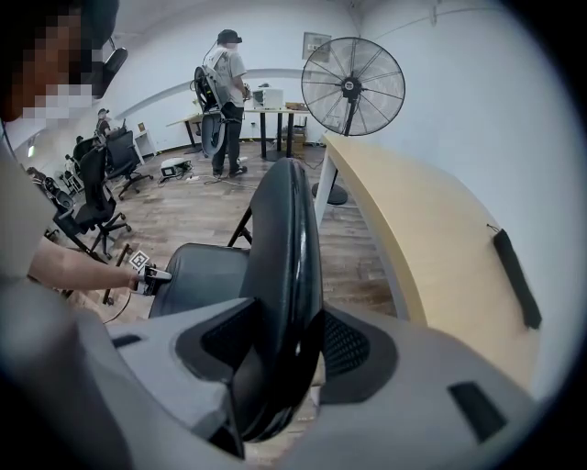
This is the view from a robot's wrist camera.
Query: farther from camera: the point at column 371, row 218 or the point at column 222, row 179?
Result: The point at column 222, row 179
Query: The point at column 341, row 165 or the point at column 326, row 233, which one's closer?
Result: The point at column 341, row 165
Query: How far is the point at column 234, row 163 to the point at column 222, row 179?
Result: About 0.262 m
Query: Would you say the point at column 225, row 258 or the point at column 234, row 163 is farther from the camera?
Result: The point at column 234, row 163
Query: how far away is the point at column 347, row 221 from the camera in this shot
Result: About 1.282 m
